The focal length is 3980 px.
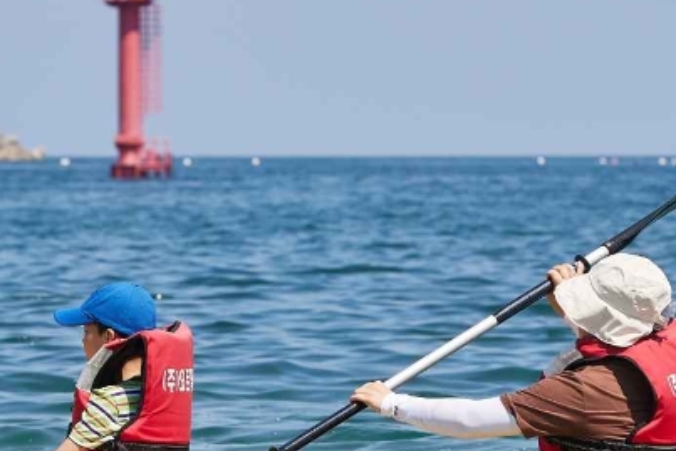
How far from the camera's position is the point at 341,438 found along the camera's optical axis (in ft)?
80.1

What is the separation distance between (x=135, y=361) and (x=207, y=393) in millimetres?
12252

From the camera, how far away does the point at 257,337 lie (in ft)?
113

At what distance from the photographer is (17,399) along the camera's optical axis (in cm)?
2717

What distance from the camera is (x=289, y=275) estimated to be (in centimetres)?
4941

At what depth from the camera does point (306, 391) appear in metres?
27.9

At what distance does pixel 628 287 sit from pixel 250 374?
1559 cm

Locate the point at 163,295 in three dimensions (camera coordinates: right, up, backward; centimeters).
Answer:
(-191, -77, -4365)

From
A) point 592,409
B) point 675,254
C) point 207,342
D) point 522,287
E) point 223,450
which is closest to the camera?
point 592,409

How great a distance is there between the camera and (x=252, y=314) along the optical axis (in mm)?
38709

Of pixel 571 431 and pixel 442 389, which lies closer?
pixel 571 431

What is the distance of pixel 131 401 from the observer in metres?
15.7

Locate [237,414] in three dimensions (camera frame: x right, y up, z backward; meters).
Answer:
(-0.65, -1.22, -25.72)

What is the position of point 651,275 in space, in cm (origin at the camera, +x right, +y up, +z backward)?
(112, -18, -1424)

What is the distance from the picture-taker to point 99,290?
16057 mm

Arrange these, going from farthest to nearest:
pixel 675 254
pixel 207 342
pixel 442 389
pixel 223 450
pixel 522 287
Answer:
1. pixel 675 254
2. pixel 522 287
3. pixel 207 342
4. pixel 442 389
5. pixel 223 450

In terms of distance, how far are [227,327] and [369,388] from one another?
20962 mm

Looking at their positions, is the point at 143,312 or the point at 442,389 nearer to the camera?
the point at 143,312

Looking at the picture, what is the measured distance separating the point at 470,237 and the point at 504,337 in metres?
34.7

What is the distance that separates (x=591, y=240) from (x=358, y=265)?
1797cm

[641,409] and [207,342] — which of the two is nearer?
[641,409]

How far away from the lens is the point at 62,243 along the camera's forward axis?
66273 millimetres

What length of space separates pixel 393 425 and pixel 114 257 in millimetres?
33513
